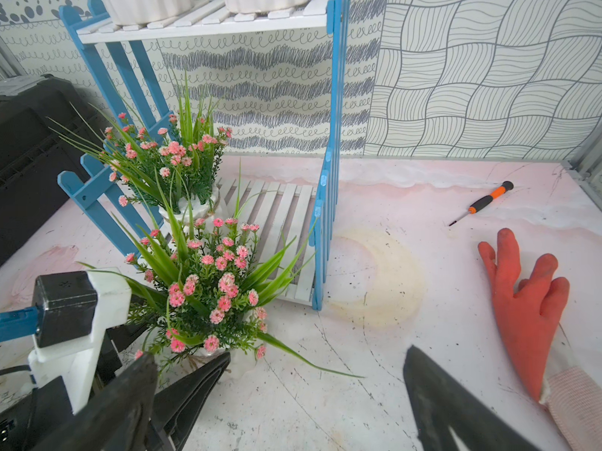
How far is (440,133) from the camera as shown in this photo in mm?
525

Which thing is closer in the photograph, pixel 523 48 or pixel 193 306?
pixel 193 306

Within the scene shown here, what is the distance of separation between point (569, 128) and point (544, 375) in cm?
43.9

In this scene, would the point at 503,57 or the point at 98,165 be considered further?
the point at 503,57

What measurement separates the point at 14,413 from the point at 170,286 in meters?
0.115

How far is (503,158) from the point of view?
0.546 m

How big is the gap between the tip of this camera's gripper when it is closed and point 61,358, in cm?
15.6

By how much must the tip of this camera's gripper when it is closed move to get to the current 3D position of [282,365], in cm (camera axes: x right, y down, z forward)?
(-1.4, 10.2, 20.1)

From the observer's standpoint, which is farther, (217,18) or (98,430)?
(217,18)

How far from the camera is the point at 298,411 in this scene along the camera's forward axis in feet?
0.880

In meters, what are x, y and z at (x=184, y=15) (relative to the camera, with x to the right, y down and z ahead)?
(-0.120, -0.201, 0.245)

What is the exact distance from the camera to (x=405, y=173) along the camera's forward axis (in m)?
0.508

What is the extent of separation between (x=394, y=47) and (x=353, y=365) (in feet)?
1.496

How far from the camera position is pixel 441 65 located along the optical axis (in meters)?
0.446

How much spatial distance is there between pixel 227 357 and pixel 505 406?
27.6cm

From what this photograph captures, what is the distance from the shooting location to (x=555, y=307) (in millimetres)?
301

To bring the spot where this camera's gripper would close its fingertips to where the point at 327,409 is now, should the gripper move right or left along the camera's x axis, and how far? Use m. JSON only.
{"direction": "right", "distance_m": 0.035}

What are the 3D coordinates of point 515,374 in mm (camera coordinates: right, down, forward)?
(222, 145, 290)

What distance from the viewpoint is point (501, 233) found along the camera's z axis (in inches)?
13.30

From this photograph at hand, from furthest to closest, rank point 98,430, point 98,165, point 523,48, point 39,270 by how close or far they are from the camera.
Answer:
point 523,48
point 39,270
point 98,165
point 98,430

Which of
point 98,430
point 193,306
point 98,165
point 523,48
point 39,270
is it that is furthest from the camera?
point 523,48

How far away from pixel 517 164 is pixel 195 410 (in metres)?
0.624

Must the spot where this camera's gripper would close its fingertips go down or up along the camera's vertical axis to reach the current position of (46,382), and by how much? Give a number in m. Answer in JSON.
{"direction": "down", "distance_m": 0.047}

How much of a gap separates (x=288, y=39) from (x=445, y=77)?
279 millimetres

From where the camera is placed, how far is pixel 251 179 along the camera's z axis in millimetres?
514

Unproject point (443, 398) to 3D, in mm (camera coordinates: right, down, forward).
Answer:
(40, 46, 77)

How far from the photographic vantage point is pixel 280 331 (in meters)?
0.321
